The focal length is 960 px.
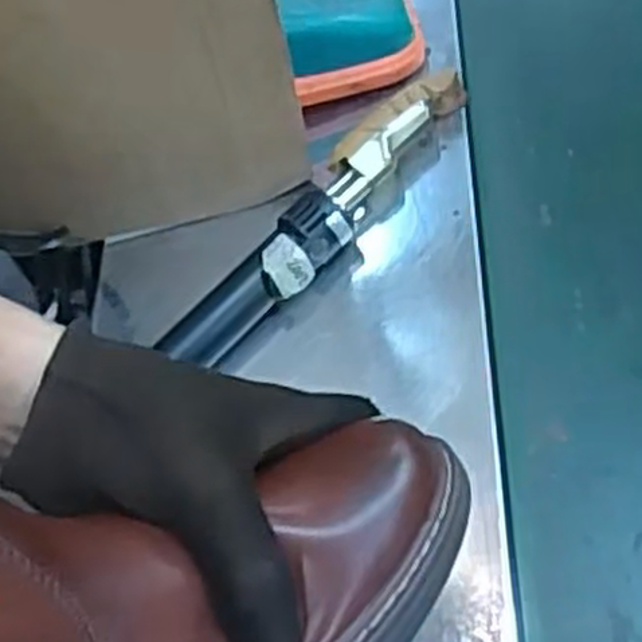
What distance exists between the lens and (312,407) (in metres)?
0.37

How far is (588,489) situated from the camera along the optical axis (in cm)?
53.2

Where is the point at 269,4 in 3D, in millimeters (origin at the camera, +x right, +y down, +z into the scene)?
(-26, -151, 449)

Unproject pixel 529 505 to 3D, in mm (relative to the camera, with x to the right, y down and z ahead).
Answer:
(115, 100, 536)

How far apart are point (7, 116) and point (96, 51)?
0.07 m

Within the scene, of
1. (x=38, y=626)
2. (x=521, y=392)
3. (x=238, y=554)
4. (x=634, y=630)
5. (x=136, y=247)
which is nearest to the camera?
(x=38, y=626)

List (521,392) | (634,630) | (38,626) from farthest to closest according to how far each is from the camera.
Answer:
(521,392)
(634,630)
(38,626)

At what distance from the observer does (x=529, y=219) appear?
613mm

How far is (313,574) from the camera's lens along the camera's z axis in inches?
12.87

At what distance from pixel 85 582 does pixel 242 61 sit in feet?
0.91

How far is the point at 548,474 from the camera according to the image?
539 mm

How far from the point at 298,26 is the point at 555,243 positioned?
0.704 feet

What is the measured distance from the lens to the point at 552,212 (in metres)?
0.61

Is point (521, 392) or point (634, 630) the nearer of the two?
point (634, 630)

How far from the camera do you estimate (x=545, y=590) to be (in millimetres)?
522

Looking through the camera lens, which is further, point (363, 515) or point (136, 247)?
point (136, 247)

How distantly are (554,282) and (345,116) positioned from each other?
0.18m

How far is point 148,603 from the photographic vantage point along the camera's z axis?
12.04 inches

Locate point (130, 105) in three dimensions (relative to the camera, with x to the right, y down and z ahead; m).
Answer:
(-0.100, -0.115, 0.518)

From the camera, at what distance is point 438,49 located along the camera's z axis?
653mm

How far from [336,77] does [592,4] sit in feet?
0.76

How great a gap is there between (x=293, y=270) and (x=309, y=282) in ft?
0.06
